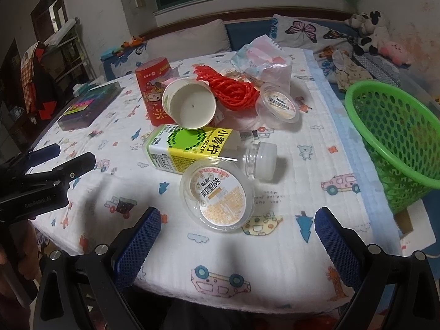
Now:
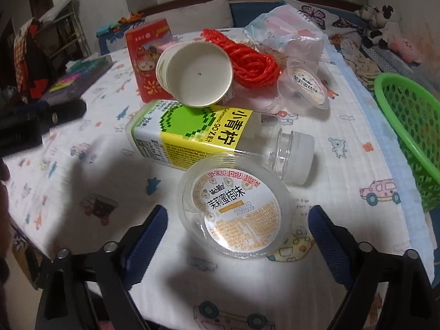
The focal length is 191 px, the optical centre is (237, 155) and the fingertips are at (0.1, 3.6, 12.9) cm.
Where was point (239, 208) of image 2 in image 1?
[219, 193]
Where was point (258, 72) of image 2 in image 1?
[240, 98]
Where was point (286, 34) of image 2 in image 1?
[262, 63]
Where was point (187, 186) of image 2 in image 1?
[186, 182]
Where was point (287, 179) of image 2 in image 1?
[258, 177]
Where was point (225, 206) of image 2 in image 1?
[211, 193]
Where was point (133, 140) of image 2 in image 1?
[148, 155]
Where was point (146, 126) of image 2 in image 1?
[158, 144]
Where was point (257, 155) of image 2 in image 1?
[233, 160]
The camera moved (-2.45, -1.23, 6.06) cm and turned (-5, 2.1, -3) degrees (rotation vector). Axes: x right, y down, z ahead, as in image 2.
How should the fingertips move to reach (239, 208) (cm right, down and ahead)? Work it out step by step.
In image 1: (219, 193)
Lens distortion: small
With the camera's turn undone = (219, 193) rotated by (5, -2.1, 3) degrees = (211, 175)
Shift in y = 175 - 208 = -33 px
Pixels from centre = 175 - 155 = 20 px
Depth = (focal length · move down - pixels from centre · move ahead) / shift = (191 · (-1.23) - 20 · 6.06) / (-33) = (-234.93 - 121.2) / (-33) = -356.13 / (-33) = 10.8 cm
Right of the camera = (x - centre x) · depth / focal length = (239 - 237) · 10.8 / 191 = 0.1 cm
Down from the camera = (y - centre y) · depth / focal length = (208 - 155) · 10.8 / 191 = 3.0 cm
Offset = (right, down, depth) - fingertips = (0.1, 3.0, 10.8) - (0.1, 3.6, 12.9) = (0.0, -0.6, -2.1) cm
Between the fingers? maybe
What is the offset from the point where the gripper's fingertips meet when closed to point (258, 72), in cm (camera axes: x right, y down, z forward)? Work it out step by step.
In image 1: (240, 98)
Lens distortion: small
With the camera's turn undone = (240, 98) rotated by (5, -2.1, 3) degrees = (236, 79)
Shift in x = 236 - 258 = -22 px
Pixels from centre = 236 - 237 = -1 px
Depth = (focal length · move right - pixels from centre · move ahead) / shift = (191 · (-2.45) - (-1) · 6.06) / (-22) = (-467.95 - (-6.06)) / (-22) = -461.89 / (-22) = 21.0 cm
Right of the camera ≈ 2.5 cm
Down from the camera ≈ -9.7 cm
Offset = (right, down, depth) - fingertips = (2.5, -9.7, 21.0) - (0.1, 3.6, 12.9) = (2.4, -13.3, 8.1) cm
Between the fingers? no
